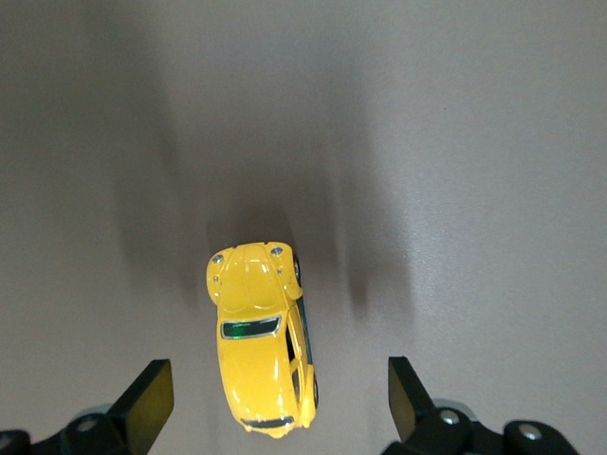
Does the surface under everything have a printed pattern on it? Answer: No, it is a plain grey surface with only soft shadows on it.
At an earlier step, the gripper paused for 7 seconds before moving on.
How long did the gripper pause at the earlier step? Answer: It paused for 7 seconds.
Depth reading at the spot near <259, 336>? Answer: Roughly 17.2 centimeters
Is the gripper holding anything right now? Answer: No, its jaws are open and not holding anything.
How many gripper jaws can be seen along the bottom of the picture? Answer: Two jaws
